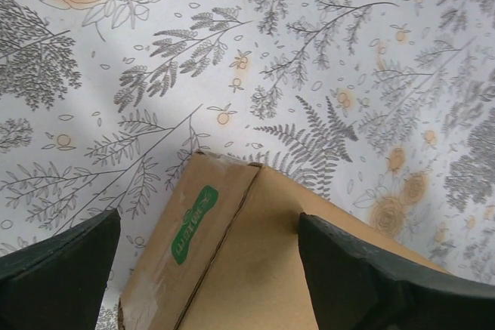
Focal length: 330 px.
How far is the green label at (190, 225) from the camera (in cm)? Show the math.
Real size ≈ 4.1 cm
Endpoints: (174, 257), (211, 187)
Size in pixels = √((211 - 174)² + (257 - 187)²) = 79 px
Depth = focal length · real size / size in pixels = 330 · 4.1 / 79 = 17.1 cm
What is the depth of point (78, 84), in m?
0.200
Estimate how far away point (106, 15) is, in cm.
19.9
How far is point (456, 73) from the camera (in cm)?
30.5
